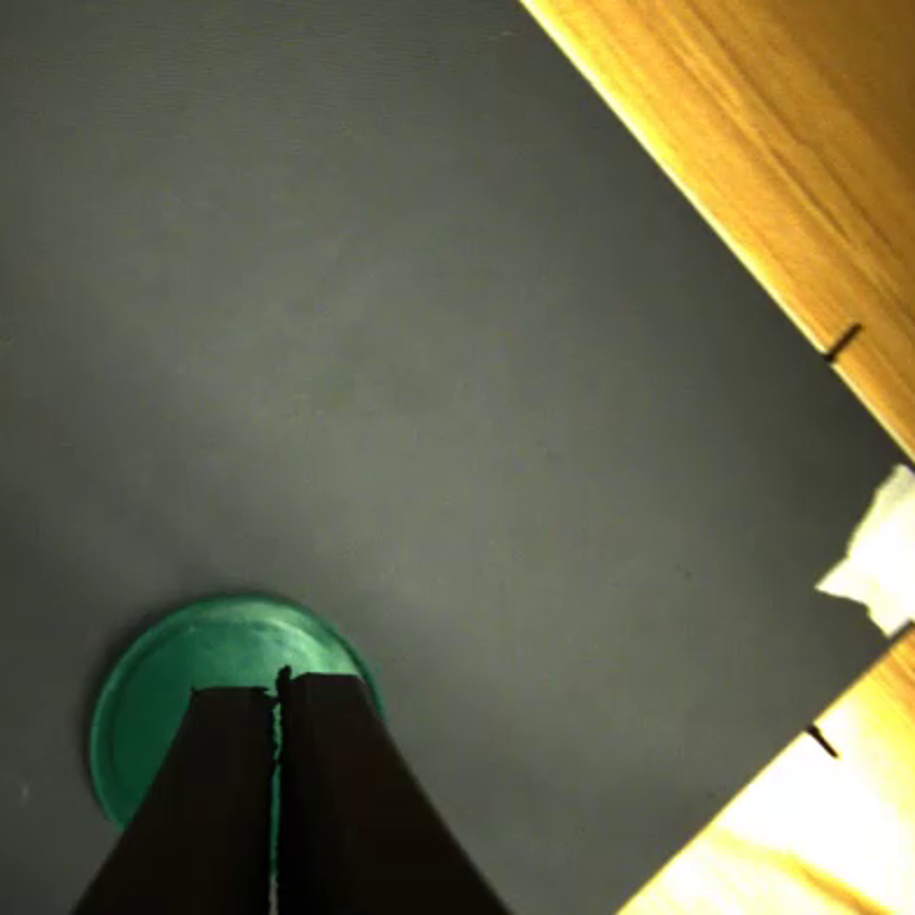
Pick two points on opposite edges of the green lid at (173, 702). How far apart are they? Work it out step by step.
Real size ≈ 6.8 cm
Opposite edges: (88, 753), (317, 619)
Size in pixels = √((317 - 88)² + (753 - 619)²) = 265 px
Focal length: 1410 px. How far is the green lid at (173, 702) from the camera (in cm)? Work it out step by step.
Distance = focal length · real size / size in pixels = 1410 · 6.8 / 265 = 36.2 cm
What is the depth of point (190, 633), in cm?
35.7
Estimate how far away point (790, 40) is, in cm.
36.3
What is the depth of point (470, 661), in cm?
37.5
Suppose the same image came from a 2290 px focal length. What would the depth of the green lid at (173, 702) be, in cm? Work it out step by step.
Distance = focal length · real size / size in pixels = 2290 · 6.8 / 265 = 58.8 cm
